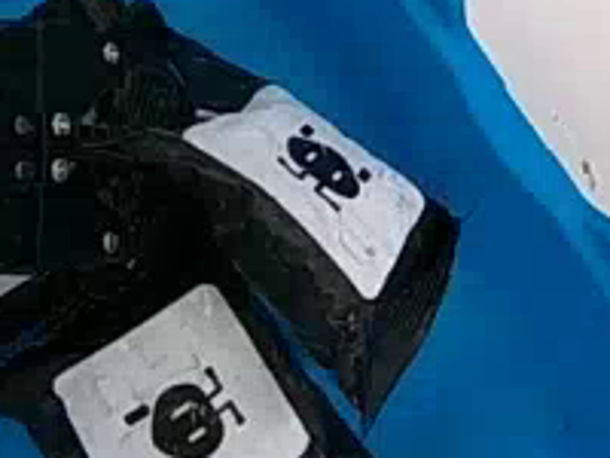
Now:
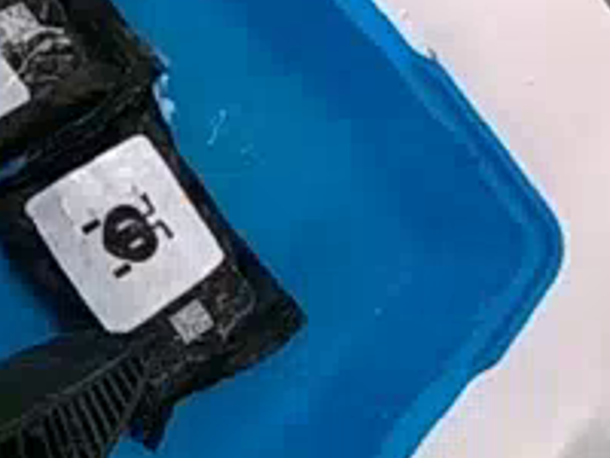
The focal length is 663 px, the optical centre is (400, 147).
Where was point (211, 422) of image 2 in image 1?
out of view
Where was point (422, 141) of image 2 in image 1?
[582, 319]
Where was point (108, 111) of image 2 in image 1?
[172, 262]
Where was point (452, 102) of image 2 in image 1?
out of view
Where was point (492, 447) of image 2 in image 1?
out of view
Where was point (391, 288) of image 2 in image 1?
out of view
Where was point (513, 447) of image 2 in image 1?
out of view
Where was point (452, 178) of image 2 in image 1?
out of view
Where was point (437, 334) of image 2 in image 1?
out of view
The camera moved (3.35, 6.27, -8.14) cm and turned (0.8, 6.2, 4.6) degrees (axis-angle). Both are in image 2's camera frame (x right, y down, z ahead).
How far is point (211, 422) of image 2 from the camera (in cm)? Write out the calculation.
Same point in image 1: out of view, so can't triangulate
Depth by eye ≈ 30.8 cm
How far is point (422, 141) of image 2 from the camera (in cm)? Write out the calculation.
Same point in image 1: (582, 319)
Lens distortion: small
With the camera's turn undone = (582, 319) rotated by (-0.8, -6.2, -4.6) degrees = (521, 313)
Shift in y = 313 - 141 = 172 px
Pixels from centre = 313 - 147 = 166 px
Depth = (focal length · move down - pixels from centre · move ahead) / shift = (663 · 6.27 - 166 · (-8.14)) / 172 = (4157.01 - (-1351.24)) / 172 = 5508.25 / 172 = 32.0 cm
